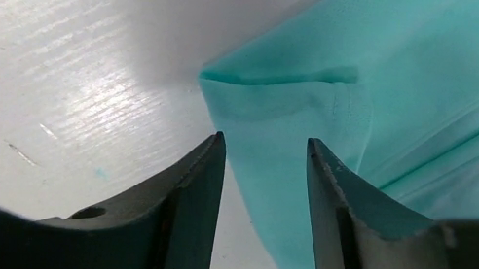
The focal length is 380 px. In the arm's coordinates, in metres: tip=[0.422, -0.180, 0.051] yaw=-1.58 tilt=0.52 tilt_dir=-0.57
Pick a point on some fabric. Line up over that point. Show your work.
Fabric: at (440, 72)
Where the gripper would land: (248, 111)
Gap right in the image ≈ 0.100 m
Gap up in the image ≈ 0.009 m
Image right, in the arm's axes = (cos(yaw), sin(yaw)) = (cos(-1.58), sin(-1.58)) = (-0.009, -1.000)
Image up, in the arm's axes = (-sin(yaw), cos(yaw)) = (1.000, -0.009)
Move = gap right × image right + gap up × image up = 0.100 × (-0.009, -1.000) + 0.009 × (1.000, -0.009) = (0.008, -0.100) m
New position = tip + move = (0.422, -0.180) + (0.008, -0.100) = (0.430, -0.280) m
Distance to move = √(0.008² + (-0.100)²) = 0.100 m
Lined up before moving (within 0.02 m)? 0.100 ≥ 0.02, so no
